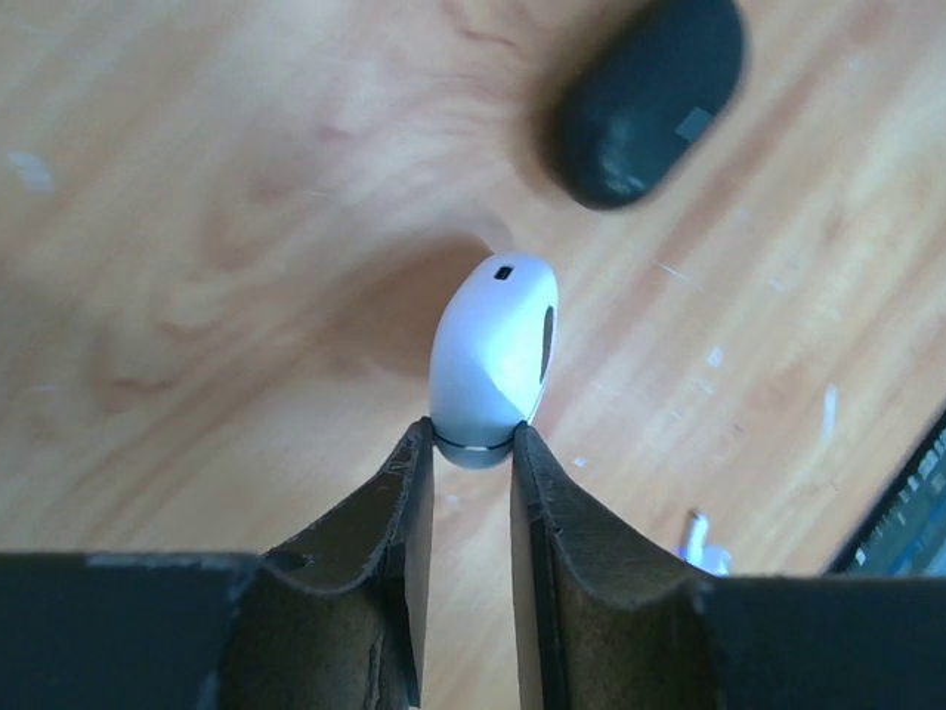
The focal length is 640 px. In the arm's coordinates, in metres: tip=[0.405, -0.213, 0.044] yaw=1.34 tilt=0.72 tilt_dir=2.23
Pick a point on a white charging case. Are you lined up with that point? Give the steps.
White charging case: pixel (497, 326)
Where the gripper would land, going straight down: (415, 386)
Gap right in the picture ≈ 0.000 m
Gap up in the picture ≈ 0.029 m
Picture right, in the arm's axes = (cos(yaw), sin(yaw)) = (cos(1.34), sin(1.34)) = (0.229, 0.973)
Picture up, in the arm's axes = (-sin(yaw), cos(yaw)) = (-0.973, 0.229)
Move = gap right * picture right + gap up * picture up = 0.000 * (0.229, 0.973) + 0.029 * (-0.973, 0.229) = (-0.028, 0.007) m
Target = tip + move = (0.405, -0.213) + (-0.028, 0.007) = (0.377, -0.206) m
Distance to move = sqrt((-0.028)^2 + 0.007^2) = 0.029 m
Lined up (within 0.02 m)? 0.029 >= 0.02, so no
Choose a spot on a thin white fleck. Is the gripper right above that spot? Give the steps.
Thin white fleck: pixel (31, 166)
Where the gripper would land, going straight down: (415, 386)
Gap right in the picture ≈ -0.078 m
Gap up in the picture ≈ 0.060 m
Picture right, in the arm's axes = (cos(yaw), sin(yaw)) = (cos(1.34), sin(1.34)) = (0.229, 0.973)
Picture up, in the arm's axes = (-sin(yaw), cos(yaw)) = (-0.973, 0.229)
Move = gap right * picture right + gap up * picture up = -0.078 * (0.229, 0.973) + 0.060 * (-0.973, 0.229) = (-0.076, -0.062) m
Target = tip + move = (0.405, -0.213) + (-0.076, -0.062) = (0.329, -0.275) m
Distance to move = sqrt((-0.076)^2 + (-0.062)^2) = 0.098 m
Lined up (within 0.02 m)? 0.098 >= 0.02, so no
